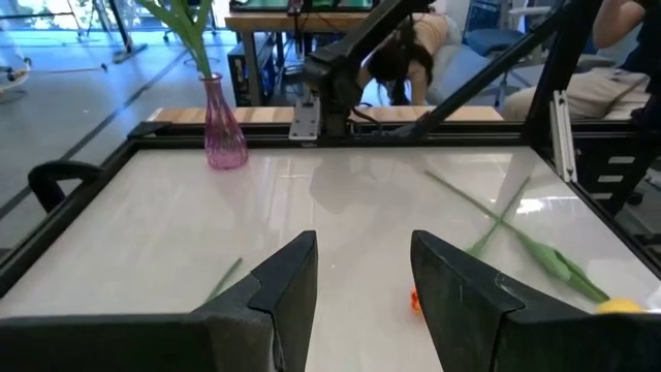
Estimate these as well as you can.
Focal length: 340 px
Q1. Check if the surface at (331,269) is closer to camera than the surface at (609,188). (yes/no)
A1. yes

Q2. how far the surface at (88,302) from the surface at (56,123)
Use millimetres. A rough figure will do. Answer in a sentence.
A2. The surface at (56,123) lies at a distance from the surface at (88,302) of about 3059 mm.

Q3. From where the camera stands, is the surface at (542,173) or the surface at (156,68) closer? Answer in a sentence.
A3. The surface at (542,173) and the surface at (156,68) differ in depth, and the closer of them is the surface at (542,173).

